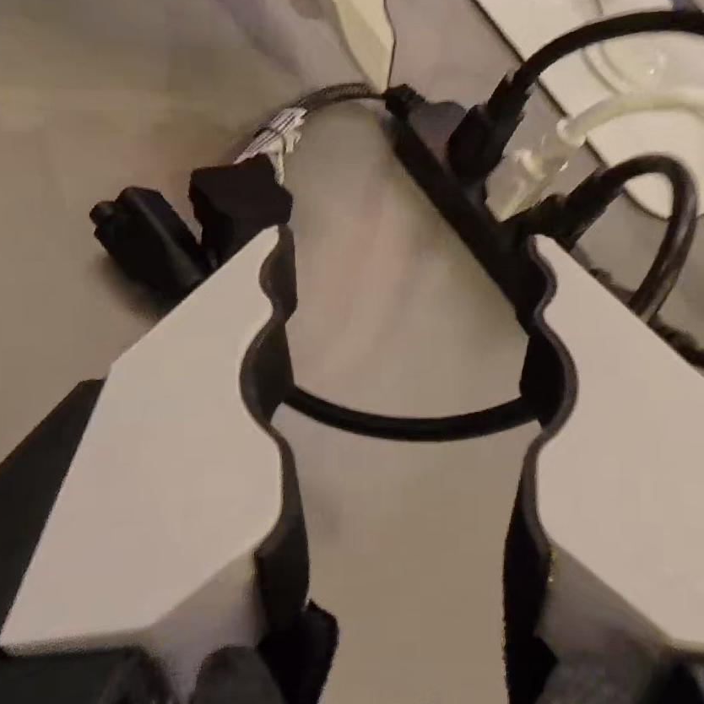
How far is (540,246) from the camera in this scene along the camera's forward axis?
122 mm

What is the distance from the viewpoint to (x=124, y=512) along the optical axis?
3.06 inches

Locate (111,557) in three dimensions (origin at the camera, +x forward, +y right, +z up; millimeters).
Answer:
(73, -24, -20)

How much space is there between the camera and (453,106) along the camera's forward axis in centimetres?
34.0

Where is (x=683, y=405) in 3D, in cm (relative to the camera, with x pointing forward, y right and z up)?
(8.6, 4.4, -0.7)

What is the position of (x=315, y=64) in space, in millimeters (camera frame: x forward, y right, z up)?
(366, -18, 160)

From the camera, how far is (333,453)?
273 mm

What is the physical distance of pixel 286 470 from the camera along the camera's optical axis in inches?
3.18

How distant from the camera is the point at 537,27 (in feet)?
1.385

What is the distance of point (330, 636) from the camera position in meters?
0.242

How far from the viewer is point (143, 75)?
335 millimetres

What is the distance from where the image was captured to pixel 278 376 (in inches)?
4.24
